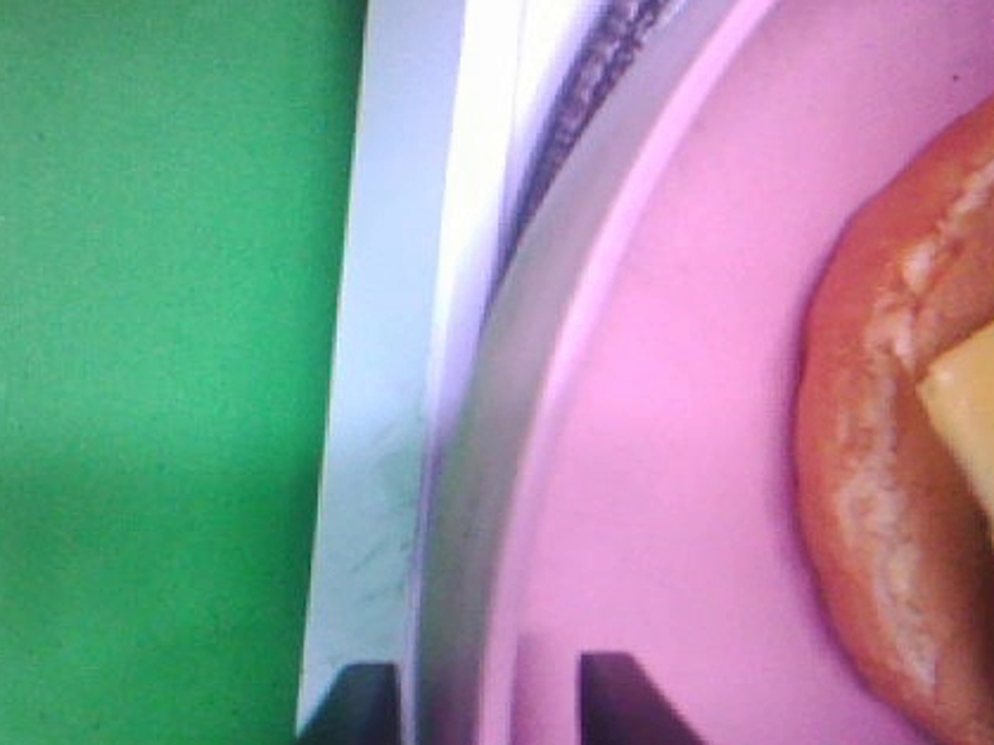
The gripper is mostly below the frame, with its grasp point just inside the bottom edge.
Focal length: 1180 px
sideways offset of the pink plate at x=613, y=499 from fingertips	Right: 1.8 cm
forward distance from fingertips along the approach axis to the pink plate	4.0 cm
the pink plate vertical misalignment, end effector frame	Up: 0.9 cm
